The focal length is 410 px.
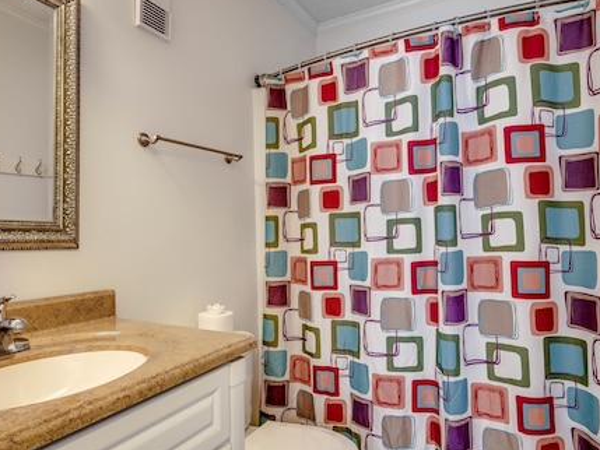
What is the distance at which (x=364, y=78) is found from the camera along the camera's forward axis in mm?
1719

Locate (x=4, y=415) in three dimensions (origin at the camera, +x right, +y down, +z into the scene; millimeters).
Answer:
(-436, 281, 608)

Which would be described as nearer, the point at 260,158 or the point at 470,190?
the point at 470,190

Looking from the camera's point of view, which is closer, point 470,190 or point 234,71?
point 470,190

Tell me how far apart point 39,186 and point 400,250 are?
4.13 feet

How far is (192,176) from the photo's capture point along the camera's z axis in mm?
1625

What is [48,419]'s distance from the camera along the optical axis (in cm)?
60

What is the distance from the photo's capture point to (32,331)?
1.08 m

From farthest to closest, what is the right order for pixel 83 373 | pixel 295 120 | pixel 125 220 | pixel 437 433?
1. pixel 295 120
2. pixel 437 433
3. pixel 125 220
4. pixel 83 373

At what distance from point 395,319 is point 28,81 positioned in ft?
4.86

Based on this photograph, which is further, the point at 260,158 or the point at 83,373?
the point at 260,158

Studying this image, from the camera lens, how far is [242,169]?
191cm

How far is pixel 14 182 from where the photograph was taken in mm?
1091

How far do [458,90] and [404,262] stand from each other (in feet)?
2.28

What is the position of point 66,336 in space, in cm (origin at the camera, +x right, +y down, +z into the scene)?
(-61, 29, 106)

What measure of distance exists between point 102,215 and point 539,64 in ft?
5.09

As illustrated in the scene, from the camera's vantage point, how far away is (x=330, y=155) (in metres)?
1.81

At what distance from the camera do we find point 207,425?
925 millimetres

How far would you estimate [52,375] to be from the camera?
0.98 m

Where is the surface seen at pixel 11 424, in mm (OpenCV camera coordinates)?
(-406, 280, 580)

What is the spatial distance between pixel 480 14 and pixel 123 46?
1301mm

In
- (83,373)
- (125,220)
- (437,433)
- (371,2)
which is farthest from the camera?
(371,2)

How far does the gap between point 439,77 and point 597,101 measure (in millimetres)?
517
